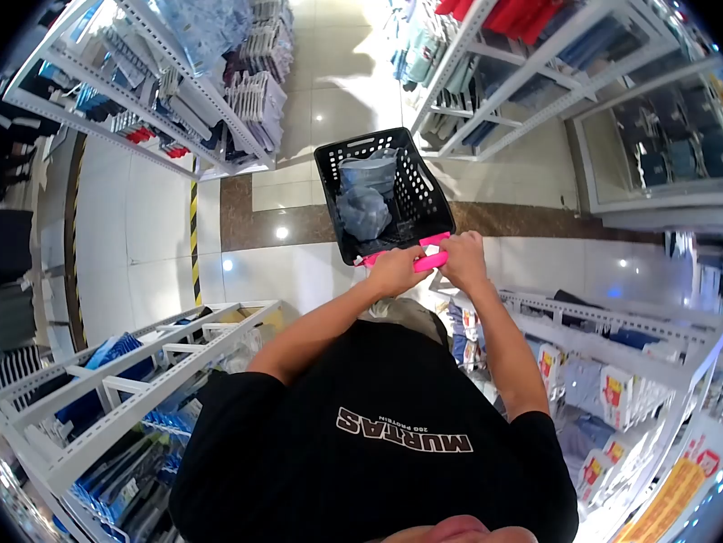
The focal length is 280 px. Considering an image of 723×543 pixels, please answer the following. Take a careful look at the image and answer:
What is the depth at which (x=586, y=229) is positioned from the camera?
5.763ft

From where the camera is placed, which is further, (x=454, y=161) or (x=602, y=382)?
(x=454, y=161)

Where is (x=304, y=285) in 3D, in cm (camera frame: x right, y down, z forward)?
(-32.3, 7.8, 155.2)

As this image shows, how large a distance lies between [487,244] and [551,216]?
2.099ft

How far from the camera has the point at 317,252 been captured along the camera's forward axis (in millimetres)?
1505

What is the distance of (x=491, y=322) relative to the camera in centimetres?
42.8

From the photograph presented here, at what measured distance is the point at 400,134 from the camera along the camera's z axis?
1.008 m

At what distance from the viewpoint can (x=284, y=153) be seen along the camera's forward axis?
1474 mm

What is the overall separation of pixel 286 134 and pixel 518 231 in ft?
5.257

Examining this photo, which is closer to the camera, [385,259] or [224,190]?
[385,259]

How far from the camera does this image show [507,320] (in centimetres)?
42.5

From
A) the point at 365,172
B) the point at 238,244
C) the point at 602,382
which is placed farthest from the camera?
the point at 238,244

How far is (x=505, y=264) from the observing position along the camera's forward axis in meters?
1.641

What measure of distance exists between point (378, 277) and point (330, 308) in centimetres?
10.3

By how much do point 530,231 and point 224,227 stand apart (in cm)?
201.6

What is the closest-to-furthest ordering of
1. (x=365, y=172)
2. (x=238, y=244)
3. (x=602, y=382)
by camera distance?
(x=602, y=382)
(x=365, y=172)
(x=238, y=244)

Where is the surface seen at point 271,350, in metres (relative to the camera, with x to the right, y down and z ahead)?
(-0.132, 0.113, 0.377)

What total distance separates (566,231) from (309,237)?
75.37 inches

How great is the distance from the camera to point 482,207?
1595 millimetres

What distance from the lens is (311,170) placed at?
5.018 feet

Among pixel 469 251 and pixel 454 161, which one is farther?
pixel 454 161

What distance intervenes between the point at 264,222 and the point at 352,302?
4.202 feet

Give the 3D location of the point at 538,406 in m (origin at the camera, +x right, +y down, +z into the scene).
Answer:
(0.284, 0.210, 0.336)
